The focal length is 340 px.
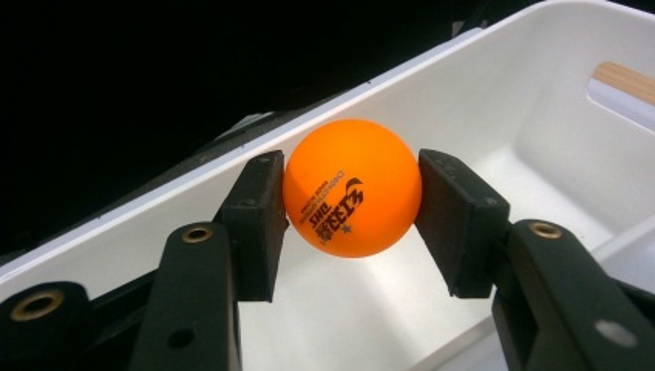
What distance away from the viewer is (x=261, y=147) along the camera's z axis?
134mm

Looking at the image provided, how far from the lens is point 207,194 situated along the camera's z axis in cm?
13.8

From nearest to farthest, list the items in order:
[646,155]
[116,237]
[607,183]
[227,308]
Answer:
[227,308]
[116,237]
[646,155]
[607,183]

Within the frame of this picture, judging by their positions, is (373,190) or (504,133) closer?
(373,190)

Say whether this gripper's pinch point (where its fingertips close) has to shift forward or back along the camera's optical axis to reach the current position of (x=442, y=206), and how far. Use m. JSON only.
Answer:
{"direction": "back", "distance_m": 0.025}

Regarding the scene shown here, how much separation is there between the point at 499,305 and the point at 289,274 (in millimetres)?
151

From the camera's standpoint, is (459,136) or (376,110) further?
(459,136)

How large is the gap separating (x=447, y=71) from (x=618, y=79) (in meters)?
0.186

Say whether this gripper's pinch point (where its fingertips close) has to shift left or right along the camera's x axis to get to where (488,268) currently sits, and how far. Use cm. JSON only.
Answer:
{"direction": "right", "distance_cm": 2.9}

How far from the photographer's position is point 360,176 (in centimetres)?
8.8

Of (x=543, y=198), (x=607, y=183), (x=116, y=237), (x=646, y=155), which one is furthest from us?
(x=543, y=198)

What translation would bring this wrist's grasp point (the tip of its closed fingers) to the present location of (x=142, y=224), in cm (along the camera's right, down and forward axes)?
(-8.3, 0.9, 2.2)

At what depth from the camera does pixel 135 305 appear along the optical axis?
0.222 feet

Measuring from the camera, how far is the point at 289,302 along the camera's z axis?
20.1 centimetres

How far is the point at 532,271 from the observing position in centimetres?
6.3

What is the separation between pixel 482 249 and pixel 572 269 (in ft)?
0.062

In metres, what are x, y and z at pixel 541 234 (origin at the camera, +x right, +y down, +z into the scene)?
(0.045, 0.010, 0.070)

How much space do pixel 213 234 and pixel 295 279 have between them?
0.473 ft

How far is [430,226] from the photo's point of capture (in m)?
0.095

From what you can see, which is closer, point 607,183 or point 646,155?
point 646,155

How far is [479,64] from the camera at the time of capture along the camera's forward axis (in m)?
0.161

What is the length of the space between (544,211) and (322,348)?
0.500 ft

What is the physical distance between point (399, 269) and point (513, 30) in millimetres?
138

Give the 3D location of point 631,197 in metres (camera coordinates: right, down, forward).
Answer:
(0.155, 0.006, 0.170)

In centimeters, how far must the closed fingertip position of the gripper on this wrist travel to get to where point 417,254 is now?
10.8

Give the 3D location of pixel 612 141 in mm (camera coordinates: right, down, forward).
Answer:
(142, -22, 166)

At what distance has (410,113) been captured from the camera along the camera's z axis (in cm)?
16.1
